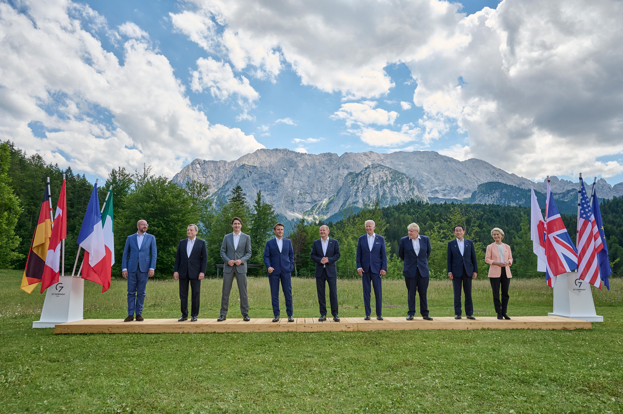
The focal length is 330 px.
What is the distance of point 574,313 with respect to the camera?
8.85m

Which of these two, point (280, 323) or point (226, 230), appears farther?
point (226, 230)

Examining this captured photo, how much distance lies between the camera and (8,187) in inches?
979

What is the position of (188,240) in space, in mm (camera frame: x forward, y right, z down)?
(8344, -3152, 857)

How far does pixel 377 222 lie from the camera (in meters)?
39.8

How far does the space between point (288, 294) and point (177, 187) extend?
3478 centimetres

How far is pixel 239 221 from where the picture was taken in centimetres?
820

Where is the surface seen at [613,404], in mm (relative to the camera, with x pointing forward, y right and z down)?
(3570, 3308, 2164)

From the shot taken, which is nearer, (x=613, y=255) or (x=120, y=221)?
(x=120, y=221)

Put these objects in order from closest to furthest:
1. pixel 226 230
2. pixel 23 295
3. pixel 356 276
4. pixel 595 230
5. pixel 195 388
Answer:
pixel 195 388 < pixel 595 230 < pixel 23 295 < pixel 356 276 < pixel 226 230

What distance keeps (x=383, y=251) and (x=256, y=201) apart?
47753mm

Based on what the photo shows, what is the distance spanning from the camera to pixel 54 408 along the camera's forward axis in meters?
3.52

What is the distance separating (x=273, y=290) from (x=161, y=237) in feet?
101

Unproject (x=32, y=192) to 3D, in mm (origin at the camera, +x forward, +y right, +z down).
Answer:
(44500, -38099, -2042)

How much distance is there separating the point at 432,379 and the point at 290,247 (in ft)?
15.1

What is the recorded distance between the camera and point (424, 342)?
20.5 ft

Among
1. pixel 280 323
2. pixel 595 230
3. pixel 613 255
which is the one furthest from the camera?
pixel 613 255

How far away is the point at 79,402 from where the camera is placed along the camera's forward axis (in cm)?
371

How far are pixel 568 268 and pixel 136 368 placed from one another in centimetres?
1071

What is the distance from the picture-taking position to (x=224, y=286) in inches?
327

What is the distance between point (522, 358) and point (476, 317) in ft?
12.2

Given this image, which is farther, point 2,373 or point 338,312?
point 338,312

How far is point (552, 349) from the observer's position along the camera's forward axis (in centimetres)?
577
